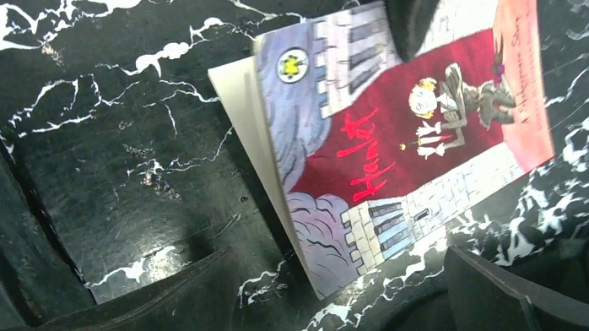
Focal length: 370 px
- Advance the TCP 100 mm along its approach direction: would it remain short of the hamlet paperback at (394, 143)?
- no
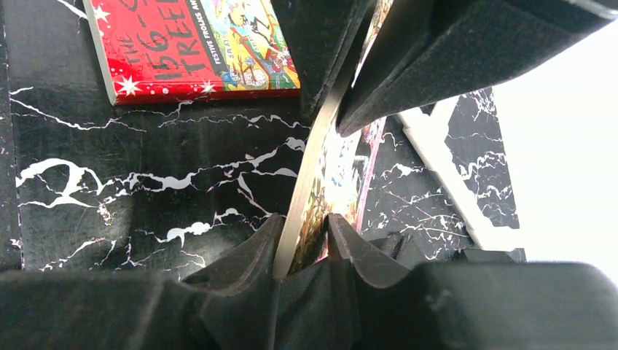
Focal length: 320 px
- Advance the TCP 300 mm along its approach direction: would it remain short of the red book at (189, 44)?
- no
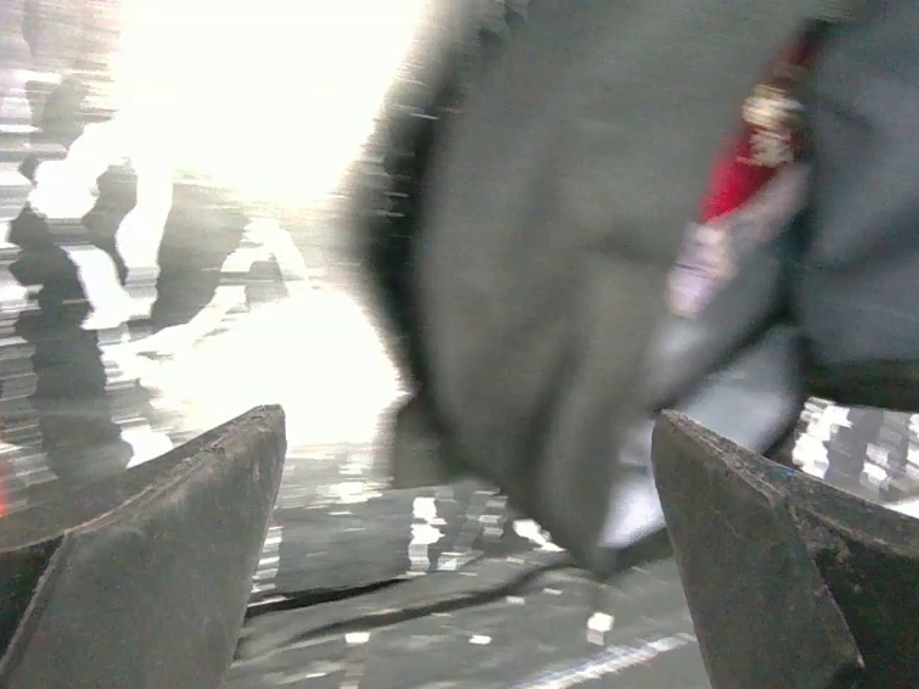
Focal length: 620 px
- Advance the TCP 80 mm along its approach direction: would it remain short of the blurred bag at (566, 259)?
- yes
